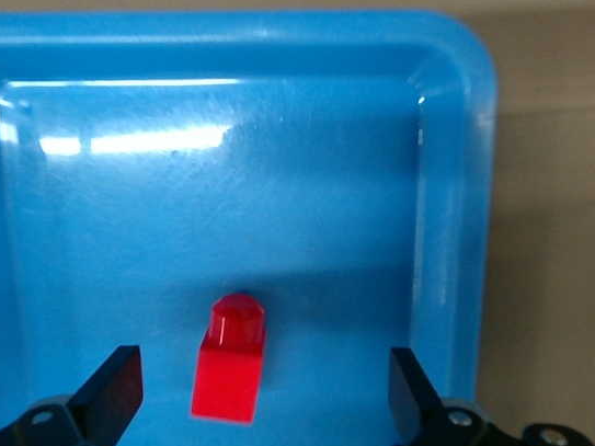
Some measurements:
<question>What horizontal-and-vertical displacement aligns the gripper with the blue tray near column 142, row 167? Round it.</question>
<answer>6 centimetres left, 8 centimetres up</answer>
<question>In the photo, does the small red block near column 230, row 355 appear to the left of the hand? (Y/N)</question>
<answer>Y</answer>
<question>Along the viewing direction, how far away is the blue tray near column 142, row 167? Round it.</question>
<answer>21 centimetres</answer>
